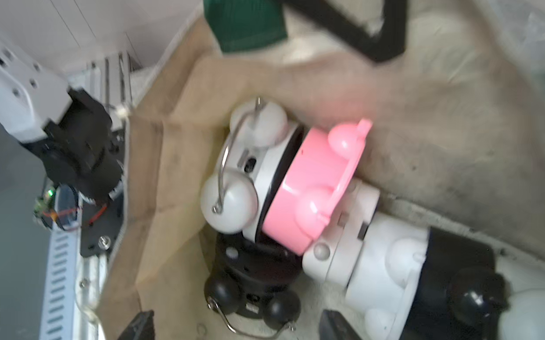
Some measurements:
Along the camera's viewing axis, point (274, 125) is 232 mm out.
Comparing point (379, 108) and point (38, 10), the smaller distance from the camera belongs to point (379, 108).
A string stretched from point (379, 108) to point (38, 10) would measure 610 mm.
